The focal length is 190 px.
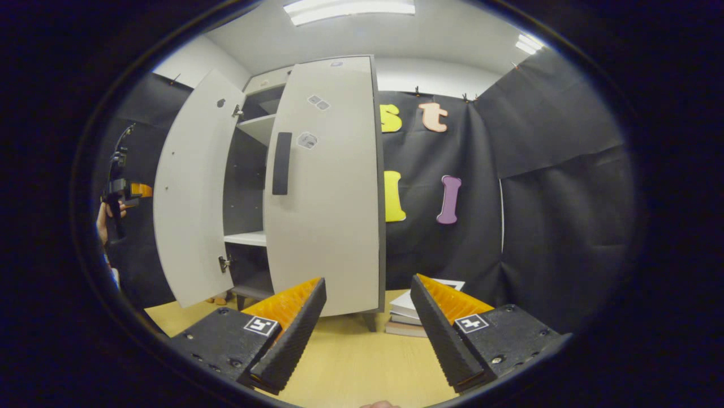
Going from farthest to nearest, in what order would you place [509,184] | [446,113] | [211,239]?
[446,113]
[509,184]
[211,239]

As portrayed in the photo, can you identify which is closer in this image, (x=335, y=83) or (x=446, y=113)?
(x=335, y=83)

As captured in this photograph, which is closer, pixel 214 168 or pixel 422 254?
pixel 214 168

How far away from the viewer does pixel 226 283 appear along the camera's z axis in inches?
17.57

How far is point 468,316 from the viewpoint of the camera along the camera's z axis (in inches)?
2.64

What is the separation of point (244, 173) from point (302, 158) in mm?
363

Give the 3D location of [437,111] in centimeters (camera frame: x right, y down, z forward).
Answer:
(50.2, -73.7, 97.8)

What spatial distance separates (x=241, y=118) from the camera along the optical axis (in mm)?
489

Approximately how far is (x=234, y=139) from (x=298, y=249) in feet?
1.662

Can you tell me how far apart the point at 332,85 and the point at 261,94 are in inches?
12.35

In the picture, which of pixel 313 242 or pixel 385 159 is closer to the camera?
pixel 313 242

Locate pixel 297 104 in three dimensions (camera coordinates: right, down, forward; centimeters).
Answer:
(-18.5, -33.7, 41.5)

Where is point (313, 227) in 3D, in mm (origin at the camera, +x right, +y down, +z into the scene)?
(-117, 52, 422)

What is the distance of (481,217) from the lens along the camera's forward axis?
87.4cm

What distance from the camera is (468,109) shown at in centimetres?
93.9

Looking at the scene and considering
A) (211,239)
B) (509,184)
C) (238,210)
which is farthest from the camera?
(509,184)

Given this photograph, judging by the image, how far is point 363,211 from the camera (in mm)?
443

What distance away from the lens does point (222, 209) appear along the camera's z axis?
0.480 m

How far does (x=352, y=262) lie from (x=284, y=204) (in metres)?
0.232

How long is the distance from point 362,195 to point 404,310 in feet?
1.327

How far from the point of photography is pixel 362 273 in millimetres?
440

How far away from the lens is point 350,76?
1.471 feet

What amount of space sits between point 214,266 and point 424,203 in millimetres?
982
